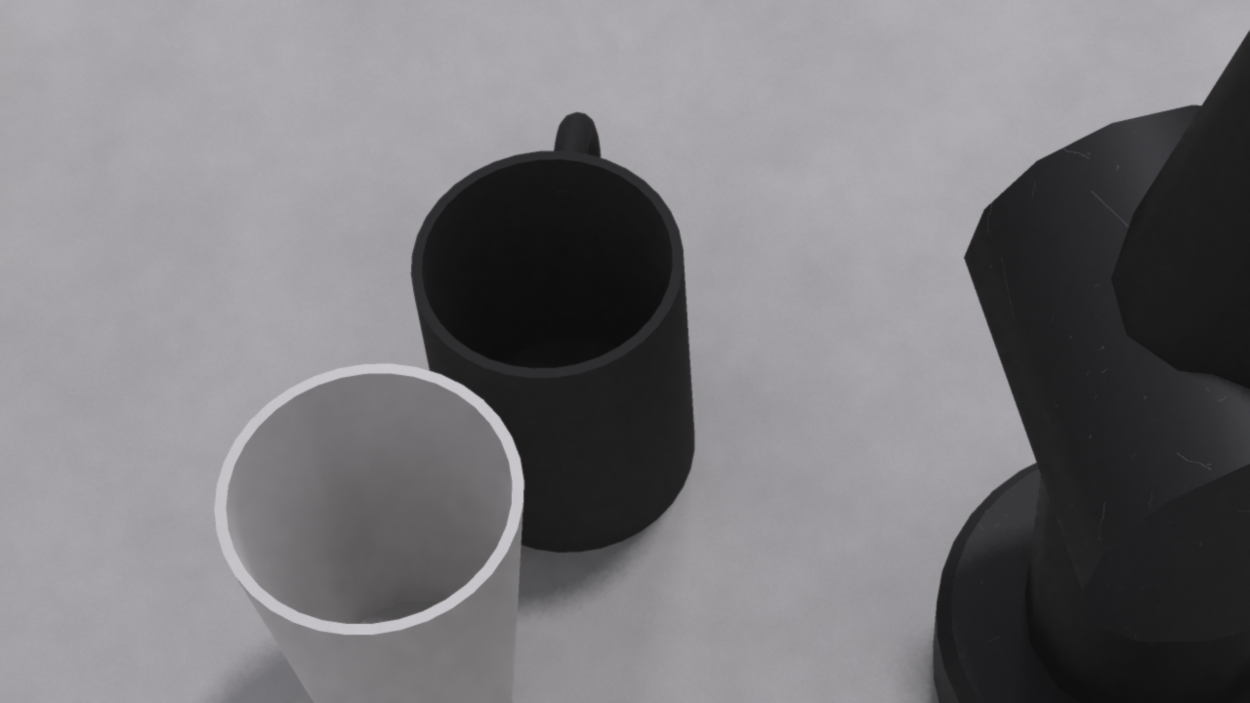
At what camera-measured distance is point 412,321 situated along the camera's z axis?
924 millimetres

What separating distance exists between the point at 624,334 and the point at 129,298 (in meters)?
0.159

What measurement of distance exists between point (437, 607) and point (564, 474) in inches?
4.03

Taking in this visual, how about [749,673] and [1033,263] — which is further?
[749,673]

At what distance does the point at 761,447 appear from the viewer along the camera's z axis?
894 mm

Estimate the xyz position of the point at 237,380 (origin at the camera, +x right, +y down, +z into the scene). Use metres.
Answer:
(-0.119, 0.009, 0.916)

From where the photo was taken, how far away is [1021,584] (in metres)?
0.826

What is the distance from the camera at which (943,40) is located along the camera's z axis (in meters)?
0.972

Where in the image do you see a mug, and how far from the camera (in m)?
[561, 301], 0.895 m

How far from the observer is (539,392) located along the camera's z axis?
80.2cm

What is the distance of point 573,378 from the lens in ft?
2.614

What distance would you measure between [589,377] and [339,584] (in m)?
0.104

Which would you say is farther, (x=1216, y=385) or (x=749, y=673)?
(x=749, y=673)

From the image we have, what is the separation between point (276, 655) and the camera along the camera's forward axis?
2.839 feet

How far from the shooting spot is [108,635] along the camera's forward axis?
2.860 feet

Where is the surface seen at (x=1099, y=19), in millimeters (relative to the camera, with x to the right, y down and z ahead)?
(155, -109, 973)

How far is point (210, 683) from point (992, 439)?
0.242m
